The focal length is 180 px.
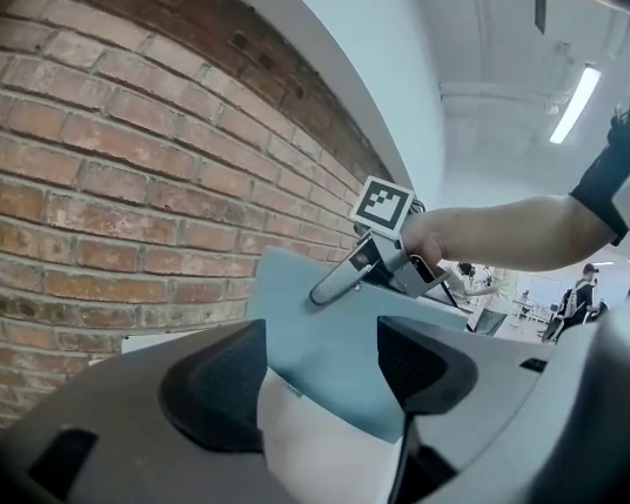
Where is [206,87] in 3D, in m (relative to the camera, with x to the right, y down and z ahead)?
(-0.204, -0.293, 0.214)

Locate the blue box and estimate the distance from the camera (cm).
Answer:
(327, 330), 23.6 cm

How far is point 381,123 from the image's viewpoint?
45.6cm

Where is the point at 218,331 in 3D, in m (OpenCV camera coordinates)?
(-0.044, 0.037, 0.073)

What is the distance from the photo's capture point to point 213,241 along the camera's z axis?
336mm

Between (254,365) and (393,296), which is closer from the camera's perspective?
(254,365)

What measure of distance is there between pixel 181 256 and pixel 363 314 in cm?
33.1

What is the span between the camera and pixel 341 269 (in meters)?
0.220

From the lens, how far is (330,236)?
643 mm

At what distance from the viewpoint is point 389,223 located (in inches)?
7.80

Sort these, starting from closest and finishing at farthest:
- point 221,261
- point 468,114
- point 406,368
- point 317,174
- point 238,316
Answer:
point 406,368 → point 221,261 → point 238,316 → point 317,174 → point 468,114

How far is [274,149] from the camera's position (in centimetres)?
36.9

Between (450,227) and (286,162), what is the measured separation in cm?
38.0

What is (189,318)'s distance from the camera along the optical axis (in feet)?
1.104

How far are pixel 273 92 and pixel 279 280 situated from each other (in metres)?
0.410

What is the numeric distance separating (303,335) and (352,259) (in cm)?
13.3

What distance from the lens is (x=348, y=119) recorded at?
515mm

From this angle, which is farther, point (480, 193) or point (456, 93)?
point (480, 193)
